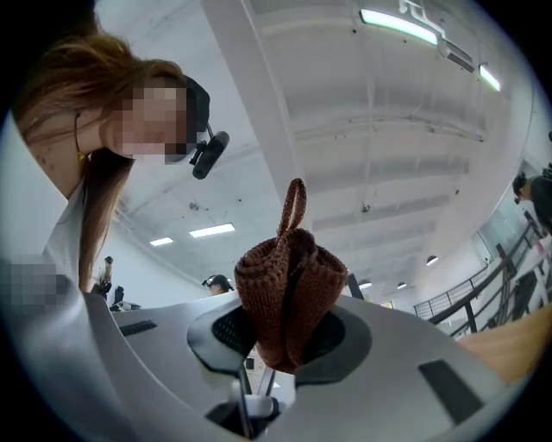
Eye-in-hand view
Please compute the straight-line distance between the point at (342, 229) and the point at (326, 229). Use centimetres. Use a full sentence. The segment joining the point at (342, 229) and the point at (326, 229) has a length of 60.4 centimetres.
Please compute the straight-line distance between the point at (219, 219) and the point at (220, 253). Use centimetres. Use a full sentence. The segment joining the point at (219, 219) and the point at (220, 253) has a length of 232.1 centimetres.
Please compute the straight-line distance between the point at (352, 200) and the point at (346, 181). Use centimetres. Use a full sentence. The segment joining the point at (352, 200) and the point at (346, 181) has a length of 79.8 centimetres.
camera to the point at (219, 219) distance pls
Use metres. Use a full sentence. From where the picture was taken, the point at (219, 219) is about 3.955 metres away.
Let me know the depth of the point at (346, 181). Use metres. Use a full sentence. The estimated depth of the point at (346, 181) from the camera is 2.816 metres.
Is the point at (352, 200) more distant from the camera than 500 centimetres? No
